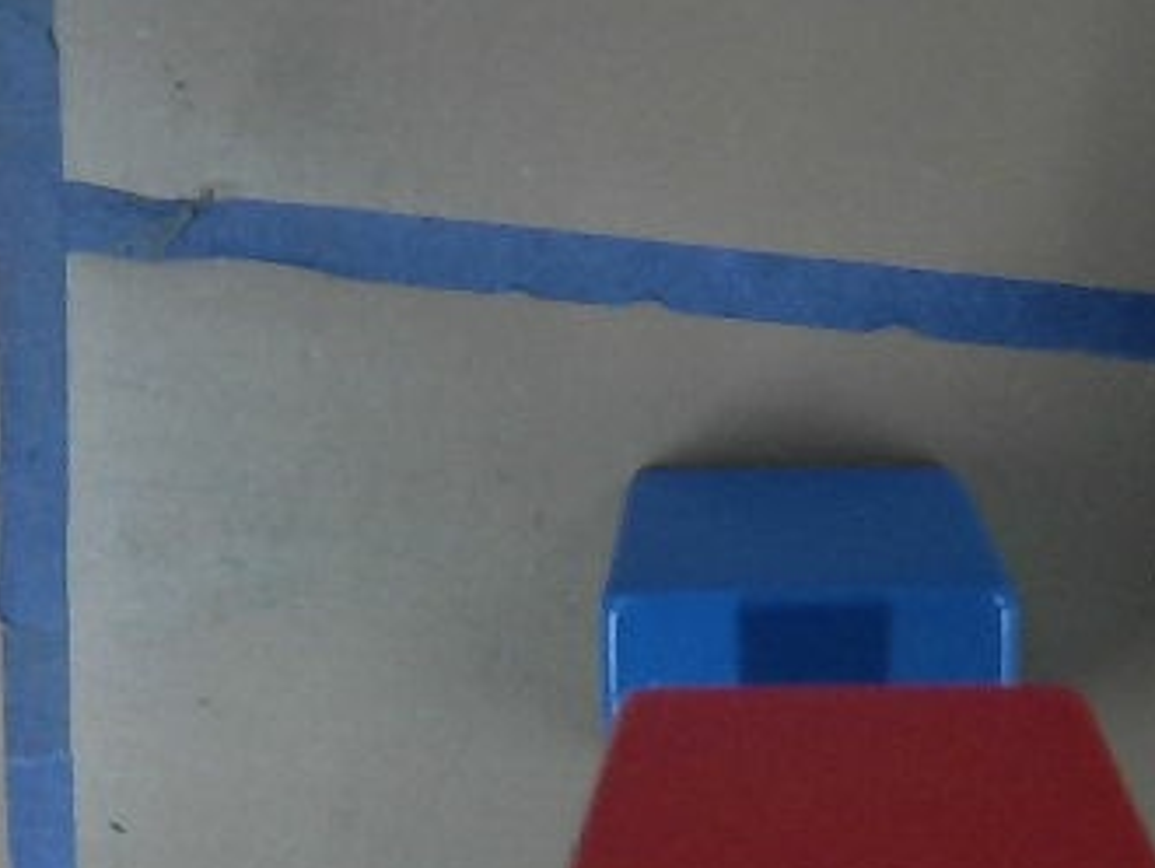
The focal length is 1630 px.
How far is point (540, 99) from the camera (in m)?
0.219
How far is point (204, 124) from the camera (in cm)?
21.9
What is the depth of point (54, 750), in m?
0.249
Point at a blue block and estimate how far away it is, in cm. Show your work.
Position in the image: (761, 575)
Edges: (605, 595), (1011, 589)
Size in pixels = √((1011 − 605)² + (595 − 589)²) = 406 px
Actual size ≈ 4.8 cm
Depth = focal length × actual size ÷ size in pixels = 1630 × 4.8 ÷ 406 = 19.3 cm
